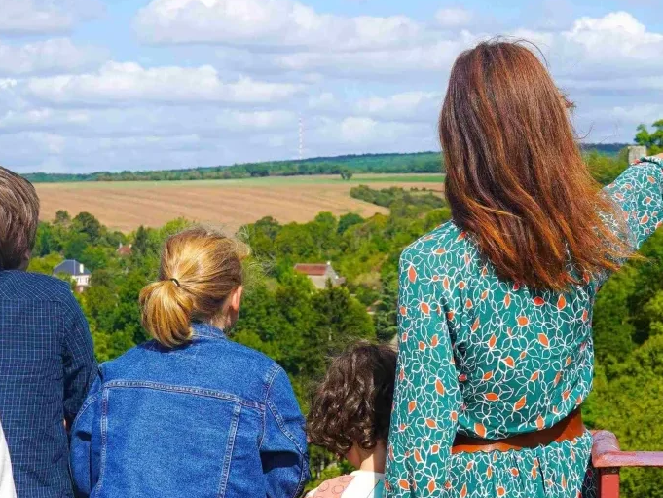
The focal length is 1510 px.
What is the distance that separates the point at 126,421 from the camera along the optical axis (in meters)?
3.60

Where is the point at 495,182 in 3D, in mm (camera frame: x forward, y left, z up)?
(3112, -339, 137)

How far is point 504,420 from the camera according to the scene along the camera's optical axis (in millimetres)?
3186

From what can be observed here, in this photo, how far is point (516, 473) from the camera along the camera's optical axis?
321 centimetres

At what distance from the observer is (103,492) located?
11.8ft

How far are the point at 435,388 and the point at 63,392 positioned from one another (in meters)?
1.08

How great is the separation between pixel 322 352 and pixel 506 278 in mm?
69863

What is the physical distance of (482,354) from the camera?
315cm

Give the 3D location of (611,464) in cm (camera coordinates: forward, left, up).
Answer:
(328, -61, -47)

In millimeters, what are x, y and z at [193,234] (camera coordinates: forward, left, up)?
(3708, 338, 36)

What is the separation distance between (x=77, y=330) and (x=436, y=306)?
1032mm

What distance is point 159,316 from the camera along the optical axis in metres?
3.55

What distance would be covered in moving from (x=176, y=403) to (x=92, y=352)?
43 cm

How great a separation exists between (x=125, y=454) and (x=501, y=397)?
956mm

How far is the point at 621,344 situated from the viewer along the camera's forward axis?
65833 mm

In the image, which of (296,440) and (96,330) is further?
(96,330)

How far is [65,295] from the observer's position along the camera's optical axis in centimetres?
367

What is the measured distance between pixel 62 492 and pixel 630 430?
132 feet

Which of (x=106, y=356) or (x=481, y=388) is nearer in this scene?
(x=481, y=388)

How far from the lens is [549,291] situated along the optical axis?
3.16 metres

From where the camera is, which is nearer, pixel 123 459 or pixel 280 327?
pixel 123 459
